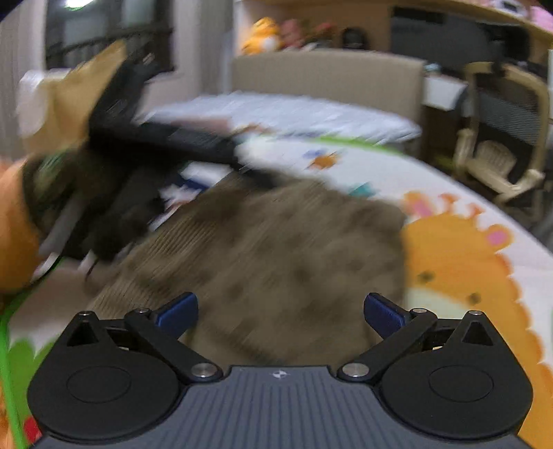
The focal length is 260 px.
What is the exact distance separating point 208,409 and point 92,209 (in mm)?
185

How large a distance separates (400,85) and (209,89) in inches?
81.45

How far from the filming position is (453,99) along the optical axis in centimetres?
93.5

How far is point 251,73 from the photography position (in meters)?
1.634

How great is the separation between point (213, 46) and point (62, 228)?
284.5 centimetres

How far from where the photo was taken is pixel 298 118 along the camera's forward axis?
0.886 meters

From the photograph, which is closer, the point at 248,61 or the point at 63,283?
the point at 63,283

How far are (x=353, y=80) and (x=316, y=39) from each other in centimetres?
54.9

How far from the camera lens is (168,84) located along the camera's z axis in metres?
2.166

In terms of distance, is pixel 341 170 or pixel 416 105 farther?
pixel 416 105

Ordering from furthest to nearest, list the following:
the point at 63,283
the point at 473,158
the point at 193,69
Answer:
1. the point at 193,69
2. the point at 473,158
3. the point at 63,283

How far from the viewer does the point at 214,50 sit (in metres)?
2.147

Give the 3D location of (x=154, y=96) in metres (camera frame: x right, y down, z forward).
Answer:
(-1.275, -1.414, 2.132)

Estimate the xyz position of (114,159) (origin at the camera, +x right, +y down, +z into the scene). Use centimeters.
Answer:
(-12.8, -5.8, 16.5)

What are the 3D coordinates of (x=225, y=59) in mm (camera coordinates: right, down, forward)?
(-559, -1819, 2188)

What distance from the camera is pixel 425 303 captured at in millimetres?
206

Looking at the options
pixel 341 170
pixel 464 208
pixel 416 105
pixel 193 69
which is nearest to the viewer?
pixel 464 208

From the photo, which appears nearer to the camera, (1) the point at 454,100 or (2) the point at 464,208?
(2) the point at 464,208

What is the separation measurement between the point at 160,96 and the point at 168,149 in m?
2.686

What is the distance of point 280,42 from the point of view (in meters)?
1.724

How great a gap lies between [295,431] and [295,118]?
96.9cm

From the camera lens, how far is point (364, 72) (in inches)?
44.53

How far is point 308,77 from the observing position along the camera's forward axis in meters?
1.360
